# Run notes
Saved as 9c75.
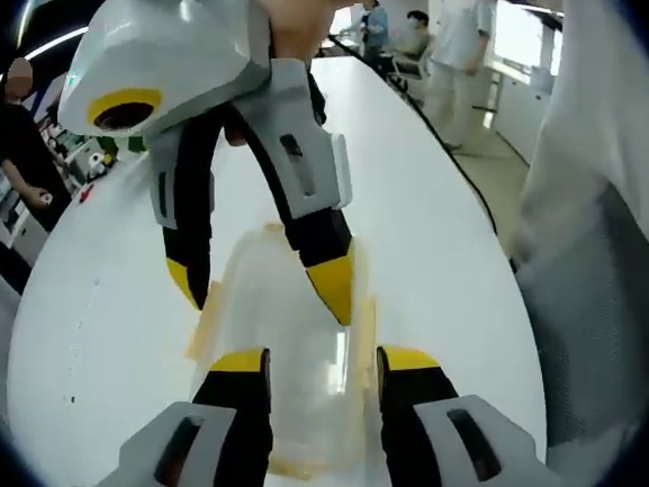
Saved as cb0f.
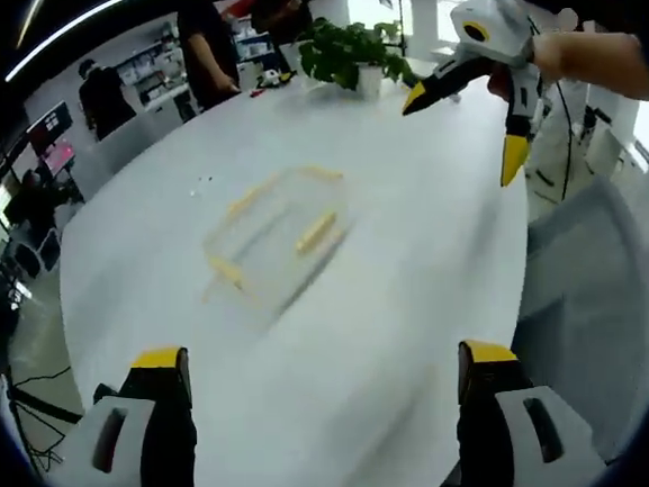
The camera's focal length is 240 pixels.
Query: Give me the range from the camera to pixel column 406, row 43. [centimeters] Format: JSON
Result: {"estimate_cm": 151.5}
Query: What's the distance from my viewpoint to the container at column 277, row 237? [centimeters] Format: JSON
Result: {"estimate_cm": 33.5}
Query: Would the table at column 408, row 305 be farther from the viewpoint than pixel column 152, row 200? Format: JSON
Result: {"estimate": false}
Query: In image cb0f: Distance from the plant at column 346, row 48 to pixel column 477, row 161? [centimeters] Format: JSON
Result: {"estimate_cm": 47.7}
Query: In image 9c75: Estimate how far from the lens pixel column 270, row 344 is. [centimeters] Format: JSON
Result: {"estimate_cm": 20.5}
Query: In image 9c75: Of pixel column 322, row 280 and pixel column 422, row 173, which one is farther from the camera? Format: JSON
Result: {"estimate": "pixel column 422, row 173"}
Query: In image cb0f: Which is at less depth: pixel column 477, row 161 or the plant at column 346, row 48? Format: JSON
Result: {"estimate": "pixel column 477, row 161"}
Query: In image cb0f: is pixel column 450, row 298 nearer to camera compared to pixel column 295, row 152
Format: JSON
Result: {"estimate": true}
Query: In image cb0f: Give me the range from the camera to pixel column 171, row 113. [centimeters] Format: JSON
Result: {"estimate_cm": 193.5}
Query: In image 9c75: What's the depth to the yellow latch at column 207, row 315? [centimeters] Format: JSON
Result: {"estimate_cm": 22.6}
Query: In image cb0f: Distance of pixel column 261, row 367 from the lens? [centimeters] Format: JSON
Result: {"estimate_cm": 22.4}
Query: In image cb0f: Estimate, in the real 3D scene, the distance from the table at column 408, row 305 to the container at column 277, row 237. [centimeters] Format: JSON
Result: {"estimate_cm": 19.8}
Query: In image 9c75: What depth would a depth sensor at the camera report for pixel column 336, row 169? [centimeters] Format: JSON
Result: {"estimate_cm": 8.7}
